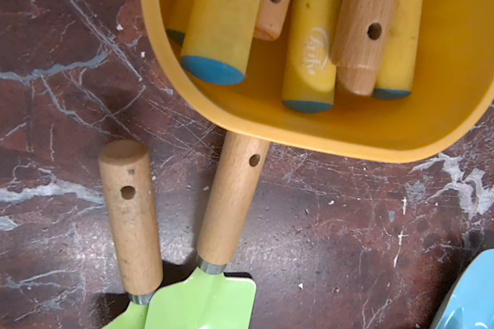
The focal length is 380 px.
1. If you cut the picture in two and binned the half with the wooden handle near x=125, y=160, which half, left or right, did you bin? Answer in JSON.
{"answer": "left"}
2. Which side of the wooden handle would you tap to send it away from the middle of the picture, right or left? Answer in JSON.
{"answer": "right"}
